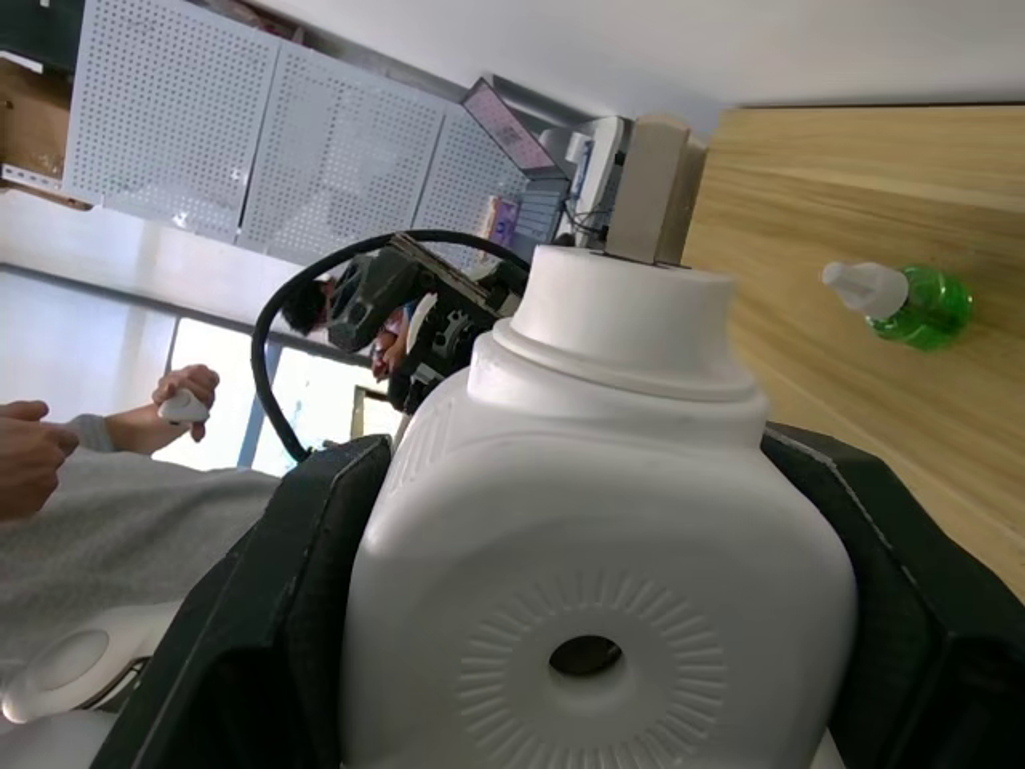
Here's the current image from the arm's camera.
Roughly where is the bottle relative to the camera, in inches? Use x right, y up, z backward for the axes and give x, y, z.
=> (8.4, 1.6, -13.0)
